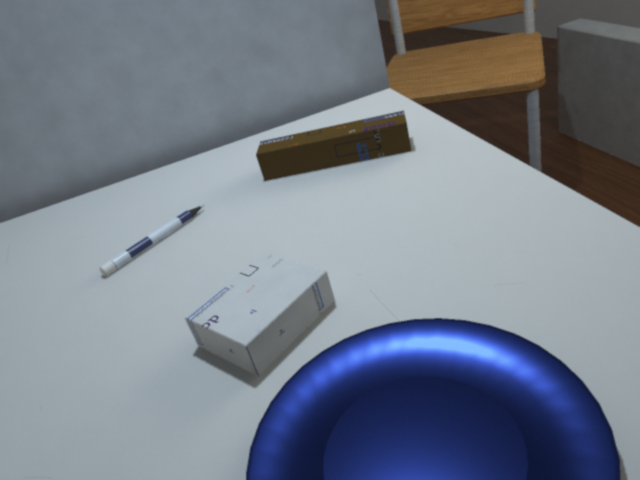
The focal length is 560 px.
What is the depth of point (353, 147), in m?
0.693
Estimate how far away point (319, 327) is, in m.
0.458
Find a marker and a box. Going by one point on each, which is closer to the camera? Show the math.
Marker: pixel (148, 241), depth: about 64.1 cm
Box: pixel (261, 311), depth: about 44.0 cm
Compare the depths: 44.0 < 64.1
Closer to the camera: box
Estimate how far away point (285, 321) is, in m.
0.438
